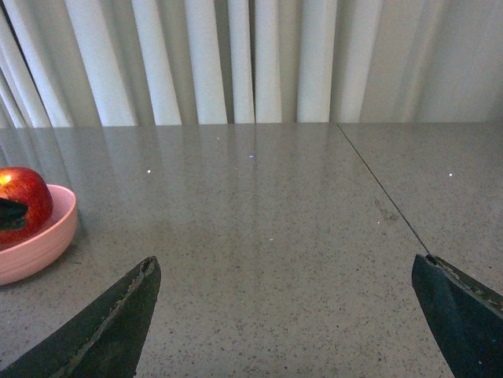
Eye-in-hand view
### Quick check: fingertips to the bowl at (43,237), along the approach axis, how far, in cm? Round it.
15 cm ahead.

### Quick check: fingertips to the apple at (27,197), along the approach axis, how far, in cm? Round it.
19 cm ahead.

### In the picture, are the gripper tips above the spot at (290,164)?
No.

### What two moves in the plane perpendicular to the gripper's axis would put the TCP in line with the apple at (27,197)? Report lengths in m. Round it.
It's 0.23 m left and 0.09 m down.

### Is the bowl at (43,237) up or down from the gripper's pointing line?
Move down.

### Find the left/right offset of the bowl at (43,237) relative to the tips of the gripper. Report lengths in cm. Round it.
Close to 20 cm left.

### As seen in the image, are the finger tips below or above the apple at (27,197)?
The finger tips appear below the apple at (27,197) in the image.

